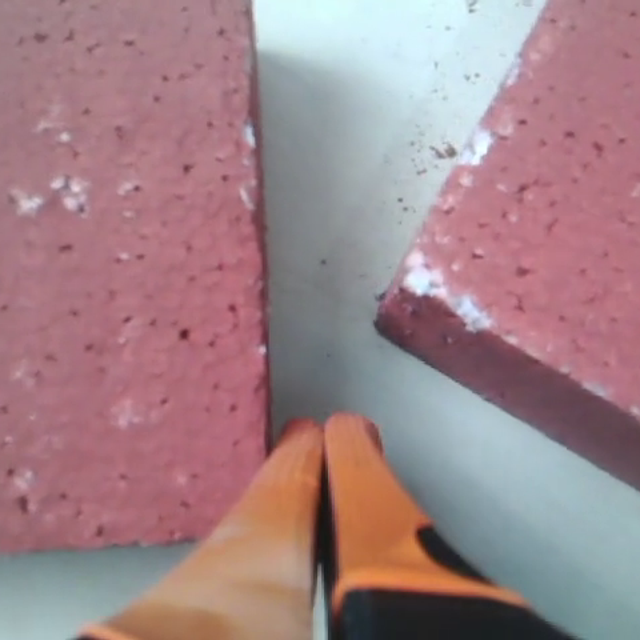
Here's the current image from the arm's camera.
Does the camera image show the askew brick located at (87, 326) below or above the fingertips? above
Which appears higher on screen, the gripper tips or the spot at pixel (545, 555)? the gripper tips
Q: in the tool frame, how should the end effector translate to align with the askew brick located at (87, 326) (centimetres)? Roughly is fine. 4 centimeters left and 3 centimeters up
